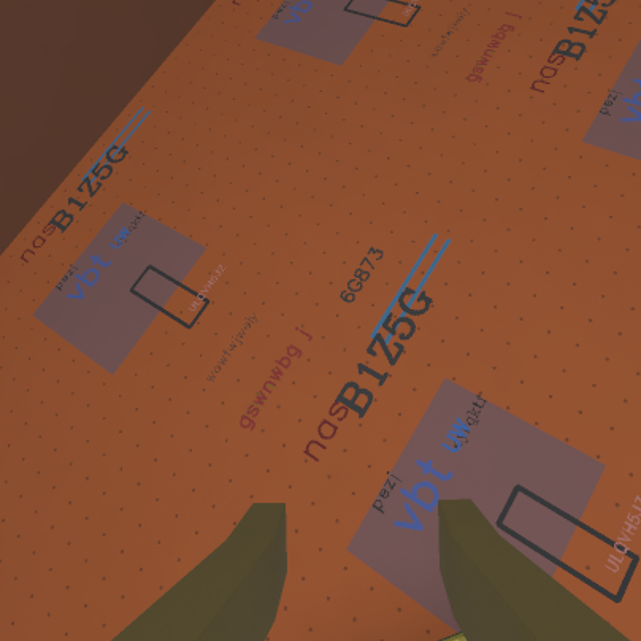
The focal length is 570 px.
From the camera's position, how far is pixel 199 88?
16.34 inches

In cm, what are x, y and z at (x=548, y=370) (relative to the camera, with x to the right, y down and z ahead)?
(11.1, 2.4, 27.2)

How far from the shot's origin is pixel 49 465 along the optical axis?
1.101 feet

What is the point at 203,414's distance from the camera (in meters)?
0.319

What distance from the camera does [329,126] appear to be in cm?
36.7

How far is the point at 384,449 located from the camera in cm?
28.3

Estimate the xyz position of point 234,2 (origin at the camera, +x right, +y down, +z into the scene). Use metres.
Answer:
(-0.069, -0.253, 0.440)

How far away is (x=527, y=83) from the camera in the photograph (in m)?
0.334

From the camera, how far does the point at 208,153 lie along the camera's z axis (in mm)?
389

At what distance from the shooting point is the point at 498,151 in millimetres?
323

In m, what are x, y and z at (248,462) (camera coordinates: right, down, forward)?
(-0.037, 0.073, 0.301)

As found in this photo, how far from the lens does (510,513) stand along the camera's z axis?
256mm
